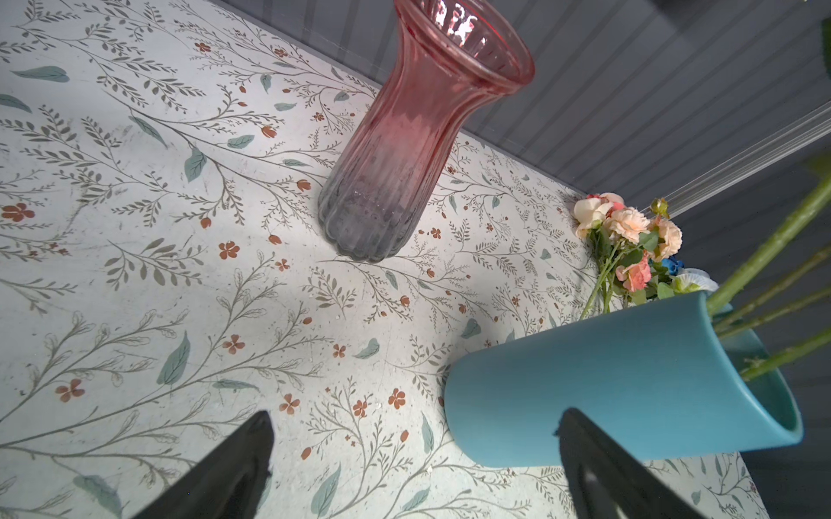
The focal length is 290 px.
How much further along its pointing direction must the tool tip go to reach the level of the blue vase (cm)? Format: JSON
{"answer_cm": 4.7}
With a tolerance of 5 centimeters, is the gripper pointed at the blue vase? Format: JSON
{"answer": false}
